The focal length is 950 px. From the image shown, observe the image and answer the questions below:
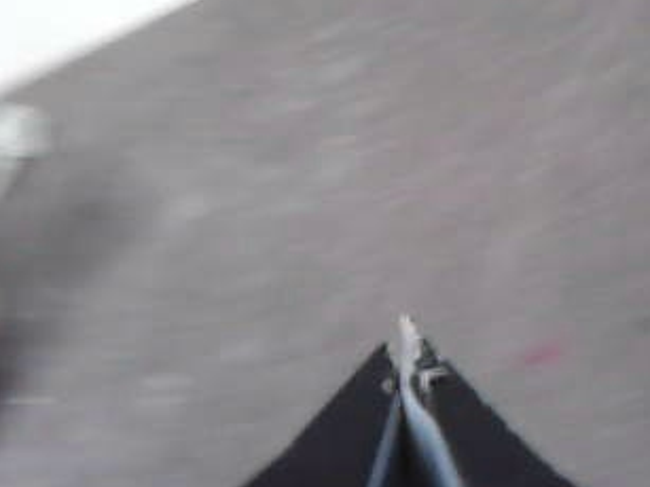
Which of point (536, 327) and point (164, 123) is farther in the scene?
point (164, 123)

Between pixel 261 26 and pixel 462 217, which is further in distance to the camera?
pixel 261 26

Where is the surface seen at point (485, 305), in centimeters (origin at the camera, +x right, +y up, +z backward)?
(5.6, -2.2, -33.2)

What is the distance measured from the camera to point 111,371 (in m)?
0.419

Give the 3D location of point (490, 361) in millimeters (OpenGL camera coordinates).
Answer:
(54, -38, -311)

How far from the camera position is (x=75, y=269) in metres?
0.513

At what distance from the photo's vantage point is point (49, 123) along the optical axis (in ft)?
2.363

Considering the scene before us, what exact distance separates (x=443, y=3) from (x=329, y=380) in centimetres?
28.7

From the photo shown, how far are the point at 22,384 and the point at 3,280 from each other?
11.2 centimetres

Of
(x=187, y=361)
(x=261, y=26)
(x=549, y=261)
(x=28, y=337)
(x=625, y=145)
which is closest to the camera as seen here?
(x=549, y=261)

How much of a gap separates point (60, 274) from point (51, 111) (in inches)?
10.34

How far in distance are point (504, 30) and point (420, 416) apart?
408mm

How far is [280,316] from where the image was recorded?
0.388 meters

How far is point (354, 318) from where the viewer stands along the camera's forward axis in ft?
1.195

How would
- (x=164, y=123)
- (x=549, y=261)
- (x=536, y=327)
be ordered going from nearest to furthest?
1. (x=536, y=327)
2. (x=549, y=261)
3. (x=164, y=123)

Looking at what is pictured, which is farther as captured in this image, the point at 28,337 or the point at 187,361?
the point at 28,337

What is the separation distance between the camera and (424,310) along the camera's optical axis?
13.65 inches

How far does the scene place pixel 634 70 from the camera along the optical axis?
0.396 meters

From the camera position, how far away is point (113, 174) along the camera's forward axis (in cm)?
58.7

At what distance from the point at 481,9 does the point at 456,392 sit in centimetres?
43.6

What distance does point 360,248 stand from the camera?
0.397 m

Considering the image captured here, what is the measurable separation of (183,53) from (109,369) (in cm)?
33.7

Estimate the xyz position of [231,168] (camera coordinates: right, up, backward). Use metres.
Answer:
(-0.050, 0.040, -0.515)
